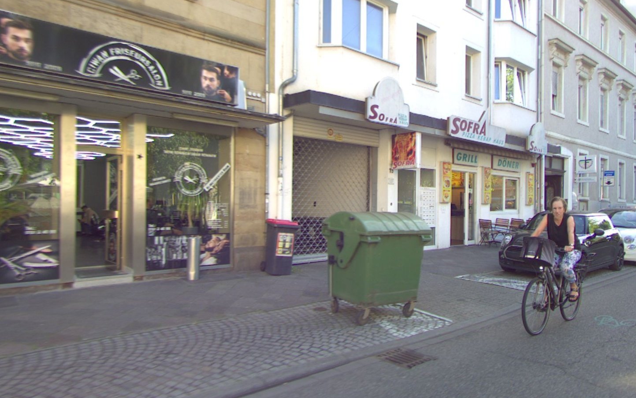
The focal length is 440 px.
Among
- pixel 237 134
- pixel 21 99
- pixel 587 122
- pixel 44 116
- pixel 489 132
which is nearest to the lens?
pixel 21 99

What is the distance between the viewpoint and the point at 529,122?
51.4ft

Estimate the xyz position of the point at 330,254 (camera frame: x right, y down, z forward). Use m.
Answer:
(0.18, 0.77, 6.29)

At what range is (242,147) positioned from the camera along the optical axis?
8904 mm

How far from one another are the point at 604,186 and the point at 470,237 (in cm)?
1331

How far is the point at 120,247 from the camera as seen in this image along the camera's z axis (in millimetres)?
7997

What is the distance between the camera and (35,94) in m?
6.23

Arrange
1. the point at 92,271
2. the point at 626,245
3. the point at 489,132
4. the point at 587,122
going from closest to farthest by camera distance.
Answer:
1. the point at 92,271
2. the point at 626,245
3. the point at 489,132
4. the point at 587,122

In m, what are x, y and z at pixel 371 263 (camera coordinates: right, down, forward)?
(0.70, 0.80, 5.68)

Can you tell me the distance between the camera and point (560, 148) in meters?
16.3

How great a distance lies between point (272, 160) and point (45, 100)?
164 inches

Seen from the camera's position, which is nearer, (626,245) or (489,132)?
(626,245)

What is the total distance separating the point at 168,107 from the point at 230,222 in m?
2.57

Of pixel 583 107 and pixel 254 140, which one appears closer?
pixel 254 140

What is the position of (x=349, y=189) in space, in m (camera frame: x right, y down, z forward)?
(0.94, -0.25, 12.92)

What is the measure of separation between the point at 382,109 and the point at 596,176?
14.4 m

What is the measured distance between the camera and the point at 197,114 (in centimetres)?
772

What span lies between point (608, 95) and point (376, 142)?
1799cm

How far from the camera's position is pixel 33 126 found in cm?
921

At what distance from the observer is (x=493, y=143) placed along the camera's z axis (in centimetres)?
1505

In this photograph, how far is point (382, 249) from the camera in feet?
18.8

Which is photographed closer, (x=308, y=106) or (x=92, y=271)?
(x=92, y=271)

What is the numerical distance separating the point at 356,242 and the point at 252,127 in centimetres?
427
